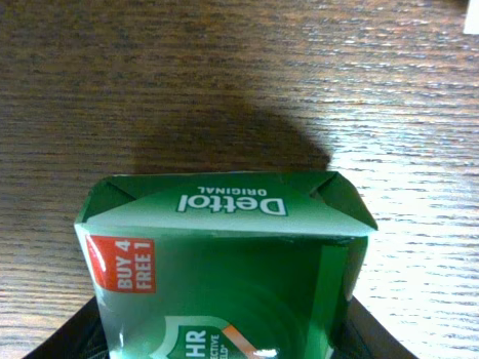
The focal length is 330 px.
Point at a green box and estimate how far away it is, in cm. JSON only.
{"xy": [225, 251], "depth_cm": 5.7}
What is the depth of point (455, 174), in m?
0.08
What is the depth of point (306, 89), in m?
0.07
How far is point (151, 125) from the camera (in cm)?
7.8
